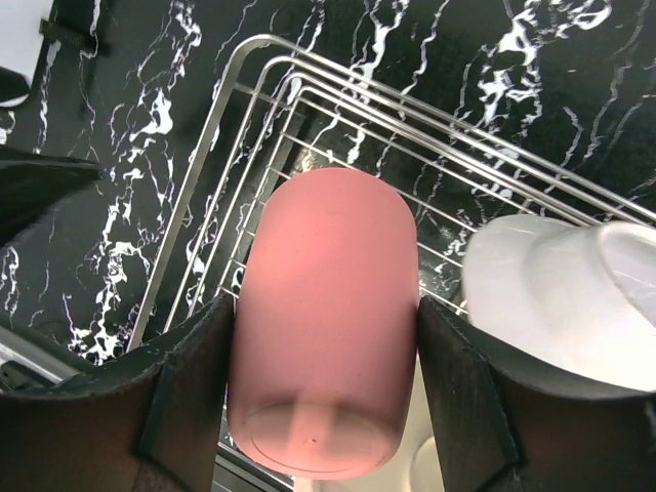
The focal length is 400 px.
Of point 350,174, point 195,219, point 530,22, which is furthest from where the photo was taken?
point 195,219

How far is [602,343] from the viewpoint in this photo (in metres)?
0.172

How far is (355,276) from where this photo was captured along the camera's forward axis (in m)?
0.126

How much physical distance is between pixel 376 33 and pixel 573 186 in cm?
19.5

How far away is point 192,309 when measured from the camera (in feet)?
1.338

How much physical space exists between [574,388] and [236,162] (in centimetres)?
34.0

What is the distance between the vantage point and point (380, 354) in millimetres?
118

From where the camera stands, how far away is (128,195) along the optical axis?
1.293 feet

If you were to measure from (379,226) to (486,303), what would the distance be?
87 mm

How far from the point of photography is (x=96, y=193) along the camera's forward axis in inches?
15.81

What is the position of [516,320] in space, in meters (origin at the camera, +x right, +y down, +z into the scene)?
(0.087, 0.033, 0.190)

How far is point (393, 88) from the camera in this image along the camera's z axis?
322mm

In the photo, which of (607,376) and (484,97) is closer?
(607,376)

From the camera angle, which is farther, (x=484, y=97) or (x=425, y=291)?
(x=425, y=291)

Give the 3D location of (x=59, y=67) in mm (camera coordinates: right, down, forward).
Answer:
(-260, -175, 380)

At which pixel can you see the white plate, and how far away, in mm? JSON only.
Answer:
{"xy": [554, 297], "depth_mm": 192}

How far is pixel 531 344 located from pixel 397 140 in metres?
0.202

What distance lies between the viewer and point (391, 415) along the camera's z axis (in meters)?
0.114
